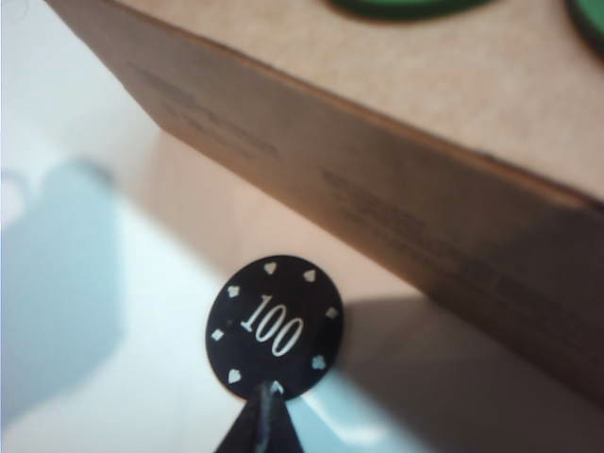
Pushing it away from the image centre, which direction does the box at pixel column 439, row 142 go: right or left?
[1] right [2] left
[1]

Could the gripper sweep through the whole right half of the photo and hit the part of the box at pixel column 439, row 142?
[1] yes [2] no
[1]

